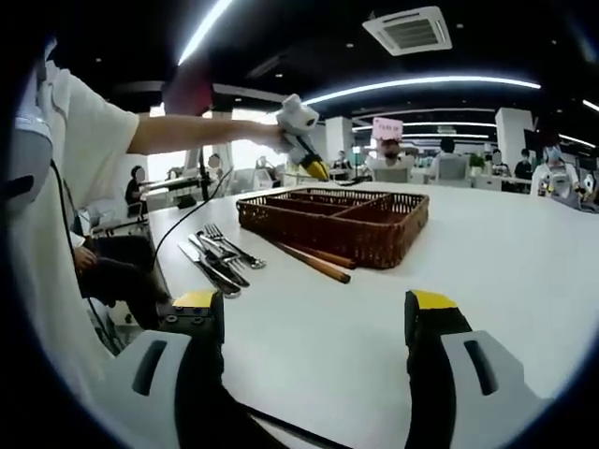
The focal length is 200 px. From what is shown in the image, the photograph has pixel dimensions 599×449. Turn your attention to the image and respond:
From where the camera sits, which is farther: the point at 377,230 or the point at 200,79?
the point at 200,79

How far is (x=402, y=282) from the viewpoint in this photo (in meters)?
0.18

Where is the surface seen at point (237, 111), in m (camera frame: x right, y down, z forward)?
(-1.917, -2.544, 4.513)

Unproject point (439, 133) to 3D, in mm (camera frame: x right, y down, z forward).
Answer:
(3309, -1931, 4025)

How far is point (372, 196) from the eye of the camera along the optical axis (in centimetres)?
46.3

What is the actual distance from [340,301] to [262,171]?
4.39 meters

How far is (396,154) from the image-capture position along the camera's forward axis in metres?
1.92

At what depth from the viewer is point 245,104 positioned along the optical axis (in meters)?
4.51

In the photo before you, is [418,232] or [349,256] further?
[418,232]

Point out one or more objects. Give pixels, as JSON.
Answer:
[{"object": "bare forearm", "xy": [197, 136]}]

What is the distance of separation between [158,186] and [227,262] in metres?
0.76

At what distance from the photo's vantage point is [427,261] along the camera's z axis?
0.704 ft

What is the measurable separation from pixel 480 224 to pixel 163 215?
915mm

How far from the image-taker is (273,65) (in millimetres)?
2986

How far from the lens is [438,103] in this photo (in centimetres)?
348.4

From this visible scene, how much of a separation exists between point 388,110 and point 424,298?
17.976 ft

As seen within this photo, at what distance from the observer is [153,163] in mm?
3192

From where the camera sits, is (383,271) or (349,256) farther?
(349,256)
